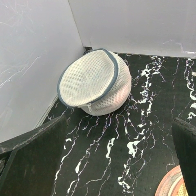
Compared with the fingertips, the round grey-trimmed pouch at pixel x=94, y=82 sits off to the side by 6.3 cm to the left.
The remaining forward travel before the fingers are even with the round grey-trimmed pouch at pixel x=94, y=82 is 21.8 cm.
